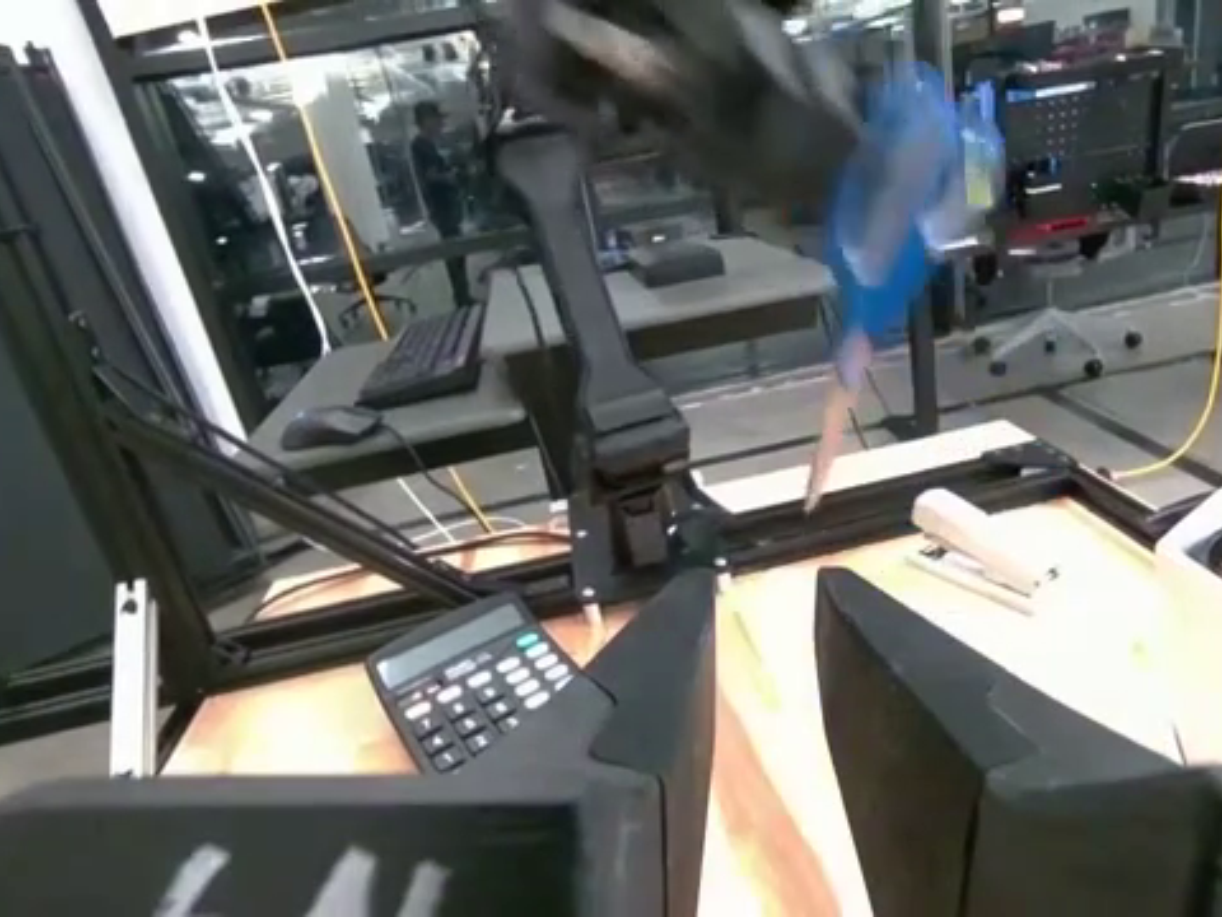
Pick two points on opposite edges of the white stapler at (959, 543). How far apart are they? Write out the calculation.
Actual size ~ 10.9 cm
Endpoints: (913, 516), (1039, 589)
Size in pixels = sqrt((1039 - 913)**2 + (589 - 516)**2) = 146 px
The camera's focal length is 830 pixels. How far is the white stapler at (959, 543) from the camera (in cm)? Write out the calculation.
Distance = focal length * actual size / size in pixels = 830 * 10.9 / 146 = 62.0 cm
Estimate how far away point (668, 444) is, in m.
0.625
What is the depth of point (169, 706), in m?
0.627
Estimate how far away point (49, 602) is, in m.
2.510
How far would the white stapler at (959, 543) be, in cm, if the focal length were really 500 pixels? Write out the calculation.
Distance = focal length * actual size / size in pixels = 500 * 10.9 / 146 = 37.3 cm
